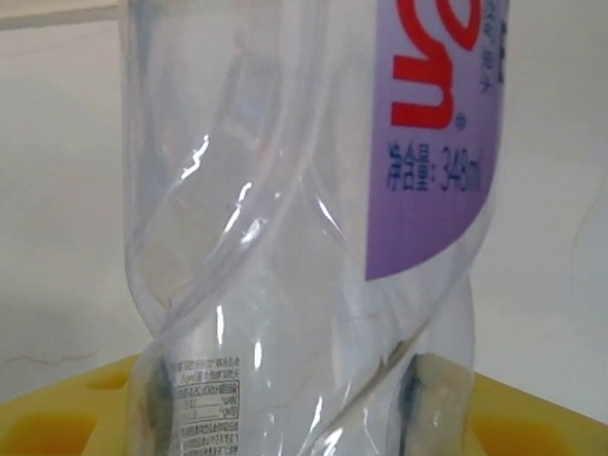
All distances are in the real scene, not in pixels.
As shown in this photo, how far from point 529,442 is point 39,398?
6.6cm

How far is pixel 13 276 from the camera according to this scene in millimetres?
404

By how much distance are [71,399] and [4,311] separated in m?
0.377

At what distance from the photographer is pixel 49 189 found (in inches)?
16.59

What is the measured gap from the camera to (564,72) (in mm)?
333

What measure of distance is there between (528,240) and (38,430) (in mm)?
288

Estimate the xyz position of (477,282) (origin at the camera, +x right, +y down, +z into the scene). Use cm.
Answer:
(9.6, 2.9, 31.1)

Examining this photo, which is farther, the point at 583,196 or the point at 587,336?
the point at 583,196

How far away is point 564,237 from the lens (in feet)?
1.002

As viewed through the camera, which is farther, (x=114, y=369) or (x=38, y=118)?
(x=38, y=118)

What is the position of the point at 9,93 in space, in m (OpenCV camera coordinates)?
(-0.269, -0.122, 0.472)

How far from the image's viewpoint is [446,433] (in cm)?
6.9

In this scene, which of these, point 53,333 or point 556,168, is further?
point 53,333

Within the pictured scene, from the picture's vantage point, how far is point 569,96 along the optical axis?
32.8 cm

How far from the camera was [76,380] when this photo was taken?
80 mm

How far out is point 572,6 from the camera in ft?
1.131
